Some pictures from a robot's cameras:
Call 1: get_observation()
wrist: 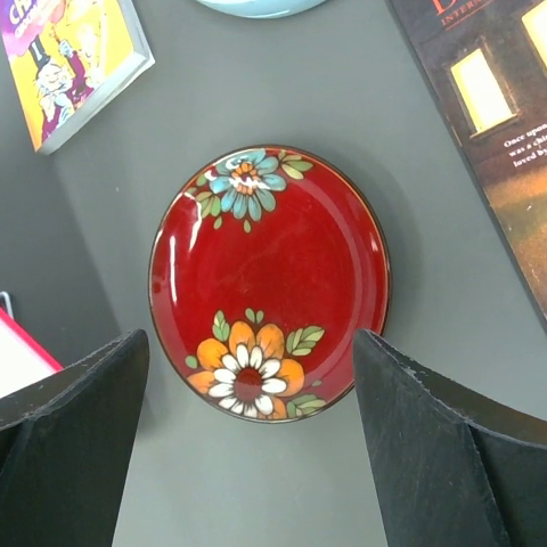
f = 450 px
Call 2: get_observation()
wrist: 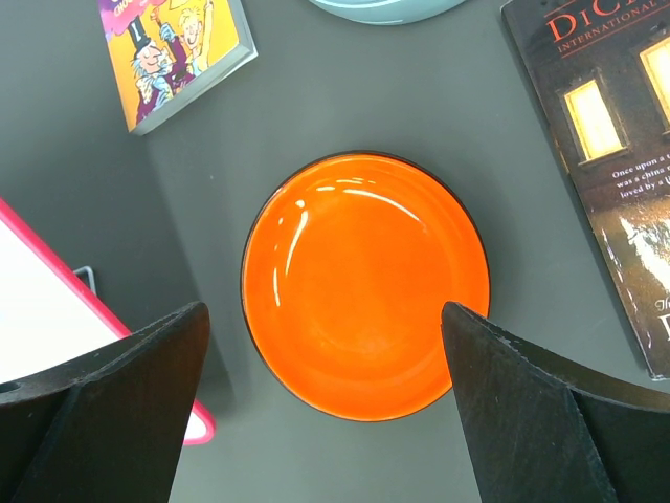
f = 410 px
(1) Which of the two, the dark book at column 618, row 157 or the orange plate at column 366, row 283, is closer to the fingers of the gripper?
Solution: orange plate
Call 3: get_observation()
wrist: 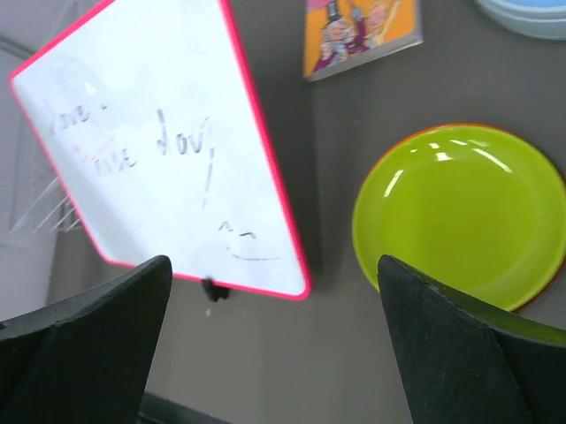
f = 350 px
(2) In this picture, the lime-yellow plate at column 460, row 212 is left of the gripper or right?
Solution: right
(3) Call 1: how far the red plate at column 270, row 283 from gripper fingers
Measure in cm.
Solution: 11.5
